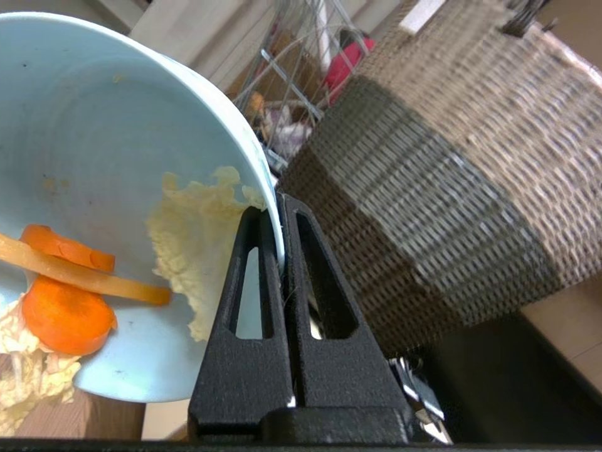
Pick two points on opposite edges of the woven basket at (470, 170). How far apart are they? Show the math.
Actual span: about 37.0 cm
Opposite edges: (393, 47), (548, 294)
Span in the image = sqrt((548 - 393)^2 + (294 - 47)^2) = 292 px
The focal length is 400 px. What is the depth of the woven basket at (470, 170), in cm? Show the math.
Depth = focal length * actual span / span in the image = 400 * 37.0 / 292 = 50.7 cm
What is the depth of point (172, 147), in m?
0.15
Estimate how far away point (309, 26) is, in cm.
110.4
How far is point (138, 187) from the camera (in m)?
0.16
